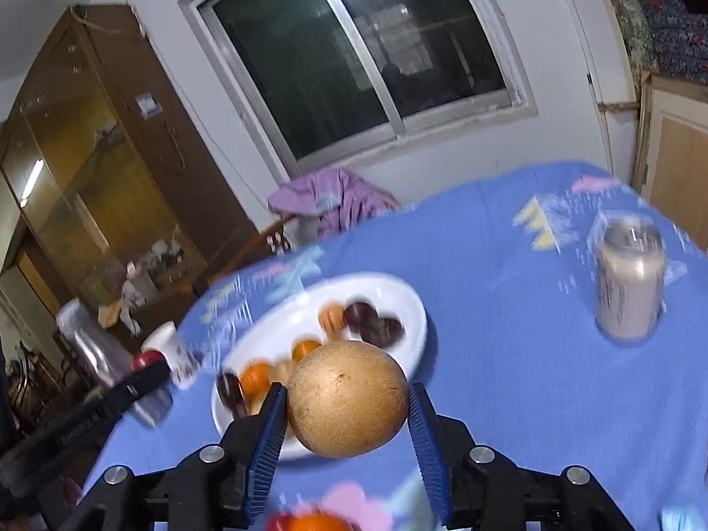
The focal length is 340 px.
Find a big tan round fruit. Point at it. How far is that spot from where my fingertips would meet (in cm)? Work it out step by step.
Where the fingertips would meet: pixel (351, 398), depth ≈ 12.9 cm
Big tan round fruit: pixel (348, 391), depth ≈ 10.6 cm
Ahead = object depth − fingertip depth = 10.6 − 12.9 = -2.3 cm
Right of the fingertips ≈ -0.1 cm
Down from the fingertips ≈ -0.9 cm
Straight-line distance = √(ahead² + right² + down²) = √((-2.3)² + (-0.1)² + (-0.9)²) = 2.5 cm
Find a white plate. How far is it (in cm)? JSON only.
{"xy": [269, 339], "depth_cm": 43.6}
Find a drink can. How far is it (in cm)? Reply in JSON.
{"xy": [632, 258], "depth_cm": 17.7}
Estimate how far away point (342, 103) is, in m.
1.291
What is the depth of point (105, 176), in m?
1.127
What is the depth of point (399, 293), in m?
0.367
